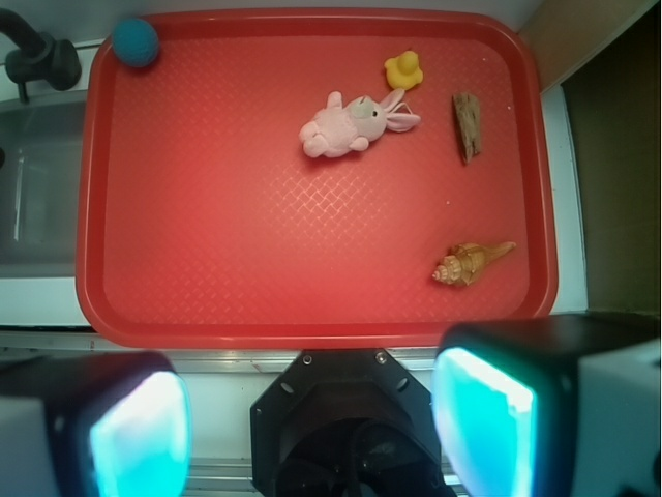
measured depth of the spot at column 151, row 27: 28 centimeters.
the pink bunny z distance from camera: 27 centimeters.
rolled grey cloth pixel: Rolled grey cloth not found.
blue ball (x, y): column 136, row 40
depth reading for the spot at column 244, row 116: 30 centimeters.
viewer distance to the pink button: Pink button not visible.
